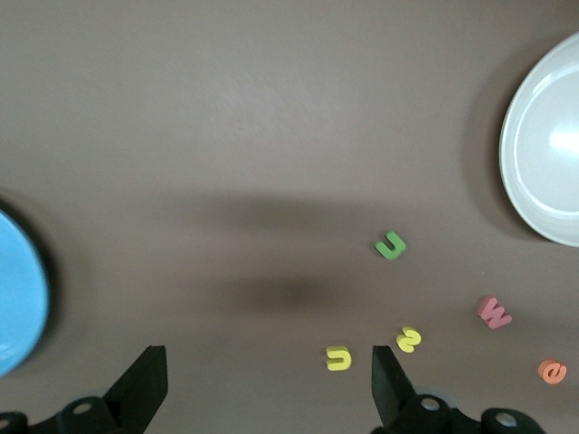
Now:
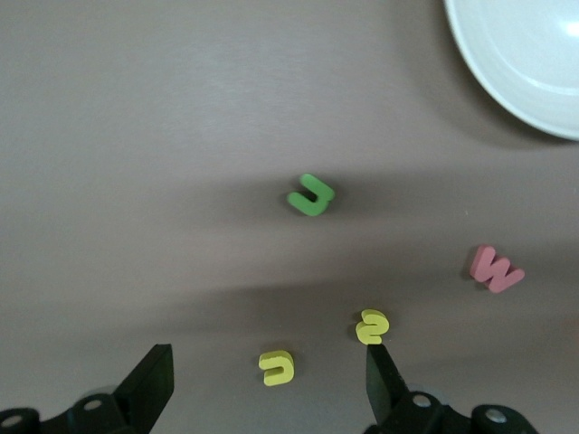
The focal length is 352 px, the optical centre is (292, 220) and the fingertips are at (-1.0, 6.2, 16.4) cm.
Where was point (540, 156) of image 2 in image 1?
[533, 246]
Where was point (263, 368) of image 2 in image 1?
[330, 357]
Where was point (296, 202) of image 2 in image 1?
[380, 248]
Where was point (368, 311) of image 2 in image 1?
[407, 327]
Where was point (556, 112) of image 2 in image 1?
[547, 222]
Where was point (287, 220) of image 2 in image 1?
[369, 258]
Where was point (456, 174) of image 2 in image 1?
[481, 247]
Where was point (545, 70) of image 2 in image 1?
[544, 195]
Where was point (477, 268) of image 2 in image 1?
[483, 310]
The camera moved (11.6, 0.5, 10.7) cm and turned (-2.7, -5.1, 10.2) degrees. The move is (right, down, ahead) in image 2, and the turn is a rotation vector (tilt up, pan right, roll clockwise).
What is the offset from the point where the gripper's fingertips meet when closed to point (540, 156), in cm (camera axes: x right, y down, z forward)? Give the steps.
In image 1: (533, 246)
Lens distortion: small
With the camera's turn undone = (533, 246) rotated by (2.7, 5.1, -10.2) degrees = (582, 182)
Disparity in x = 582 − 540 = 42 px
Pixels from centre = 582 − 292 = 290 px
Depth = (focal length × move right − pixels from centre × move ahead) ÷ disparity = (352 × 11.6 − 290 × 10.7) ÷ 42 = (4083.2 − 3103) ÷ 42 = 980.2 ÷ 42 = 23.3 cm
Right of the camera ≈ 16.7 cm
Down from the camera ≈ -4.3 cm
Offset = (right, down, depth) − fingertips = (16.7, -4.3, 23.3) − (-1.0, 6.2, 16.4) = (17.7, -10.5, 6.9) cm
Would the fingertips close on that exact spot? no
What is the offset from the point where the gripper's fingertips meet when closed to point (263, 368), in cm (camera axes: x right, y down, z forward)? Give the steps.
In image 1: (330, 357)
Lens distortion: small
With the camera's turn undone = (330, 357) rotated by (2.7, 5.1, -10.2) degrees = (383, 329)
Disparity in x = 383 − 263 = 120 px
Pixels from centre = 383 − 292 = 91 px
Depth = (focal length × move right − pixels from centre × move ahead) ÷ disparity = (352 × 11.6 − 91 × 10.7) ÷ 120 = (4083.2 − 973.7) ÷ 120 = 3109.5 ÷ 120 = 25.9 cm
Right of the camera = (x − centre x) × depth ÷ focal length = (263 − 292) × 25.9 ÷ 352 = -2.1 cm
Down from the camera = (y − centre y) × depth ÷ focal length = (368 − 220) × 25.9 ÷ 352 = 10.9 cm
Offset = (right, down, depth) − fingertips = (-2.1, 10.9, 25.9) − (-1.0, 6.2, 16.4) = (-1.1, 4.7, 9.5) cm
Would the fingertips close on that exact spot? no
